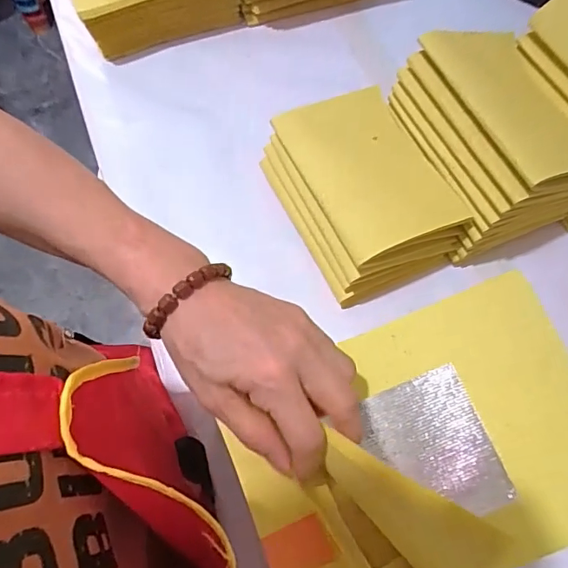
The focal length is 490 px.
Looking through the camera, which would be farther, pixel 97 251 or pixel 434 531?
pixel 97 251

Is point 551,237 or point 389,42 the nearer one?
point 551,237

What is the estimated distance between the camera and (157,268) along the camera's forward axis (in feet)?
0.849

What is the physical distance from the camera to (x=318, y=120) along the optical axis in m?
0.436

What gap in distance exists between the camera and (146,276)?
0.847 ft

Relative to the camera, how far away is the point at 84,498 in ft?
0.574

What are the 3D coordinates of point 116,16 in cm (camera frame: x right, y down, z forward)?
(-17.2, -27.5, 50.4)

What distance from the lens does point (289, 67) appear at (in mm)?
547

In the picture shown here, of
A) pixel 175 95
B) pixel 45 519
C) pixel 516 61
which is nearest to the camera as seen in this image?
pixel 45 519

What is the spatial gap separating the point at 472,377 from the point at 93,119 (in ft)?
1.475

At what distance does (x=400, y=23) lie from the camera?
57.7 centimetres

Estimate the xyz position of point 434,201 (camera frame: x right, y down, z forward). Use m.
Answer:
(0.123, -0.067, 0.400)

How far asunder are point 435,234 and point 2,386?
12.78 inches

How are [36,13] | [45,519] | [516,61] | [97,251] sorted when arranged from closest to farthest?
[45,519], [97,251], [516,61], [36,13]

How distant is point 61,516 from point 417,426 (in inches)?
8.70

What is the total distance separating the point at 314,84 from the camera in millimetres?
559

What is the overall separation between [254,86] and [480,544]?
474 millimetres

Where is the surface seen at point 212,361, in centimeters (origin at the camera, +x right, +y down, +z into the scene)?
(-3.5, 3.8, 24.1)

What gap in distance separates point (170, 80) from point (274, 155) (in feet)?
0.574

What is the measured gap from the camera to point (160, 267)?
25.9cm

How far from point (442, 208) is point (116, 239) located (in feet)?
0.843

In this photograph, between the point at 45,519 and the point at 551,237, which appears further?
the point at 551,237

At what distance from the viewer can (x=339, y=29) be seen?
22.20 inches
